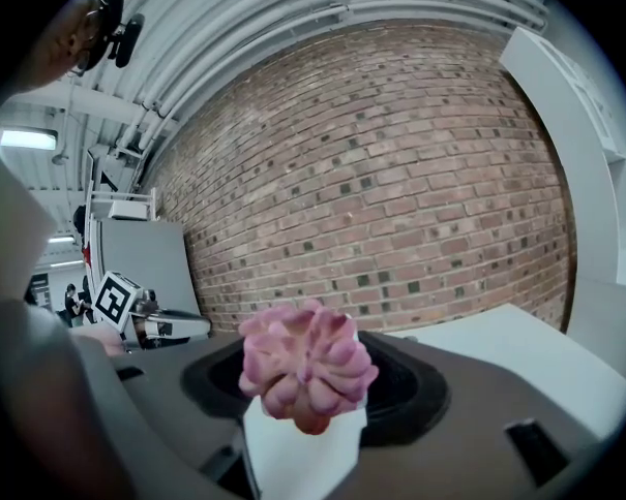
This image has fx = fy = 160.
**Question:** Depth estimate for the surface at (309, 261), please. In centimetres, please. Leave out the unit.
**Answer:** 62.8

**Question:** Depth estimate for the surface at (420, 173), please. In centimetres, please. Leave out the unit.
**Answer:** 46.5

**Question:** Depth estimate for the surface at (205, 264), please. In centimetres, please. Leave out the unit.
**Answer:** 86.8

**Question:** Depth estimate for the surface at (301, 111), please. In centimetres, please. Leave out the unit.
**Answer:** 59.8

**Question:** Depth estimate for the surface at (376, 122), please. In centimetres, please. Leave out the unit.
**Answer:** 49.9

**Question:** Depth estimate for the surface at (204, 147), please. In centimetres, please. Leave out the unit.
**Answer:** 83.9

